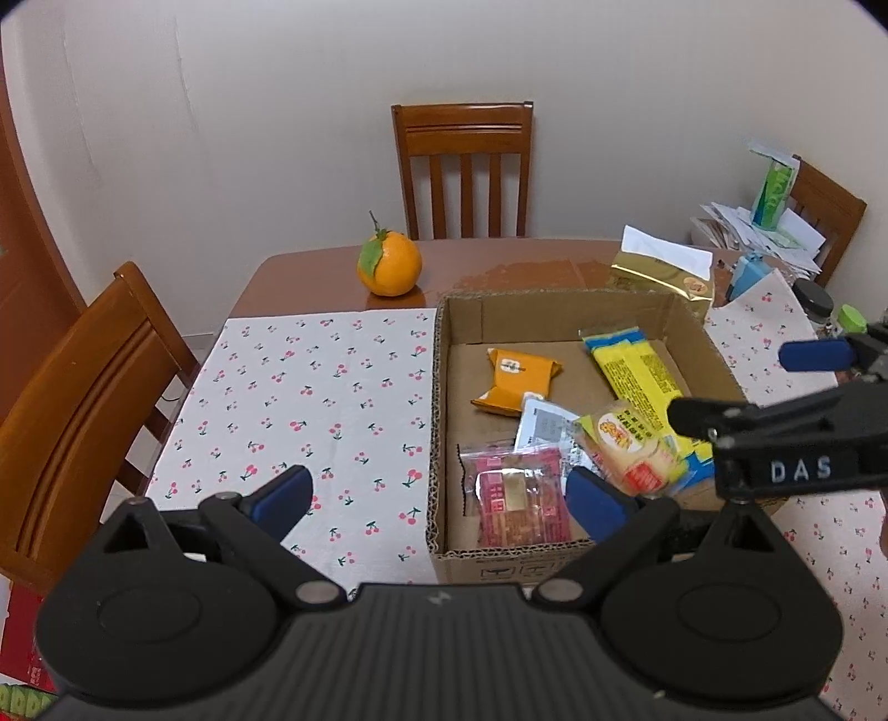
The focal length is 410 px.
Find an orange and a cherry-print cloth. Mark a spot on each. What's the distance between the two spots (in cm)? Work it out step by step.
Orange: at (389, 261), depth ≈ 47.4 cm
Cherry-print cloth: at (331, 394), depth ≈ 40.3 cm
Difference across the image ≈ 16.0 cm
Depth difference = 47.4 - 40.3 = 7.1 cm
Distance = √(difference across the image² + depth difference²) = √(16.0² + 7.1²) = 17.5 cm
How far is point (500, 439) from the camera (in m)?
0.33
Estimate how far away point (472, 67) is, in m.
0.91
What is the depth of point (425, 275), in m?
0.55
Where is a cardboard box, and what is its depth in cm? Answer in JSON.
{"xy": [531, 321], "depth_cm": 40.8}
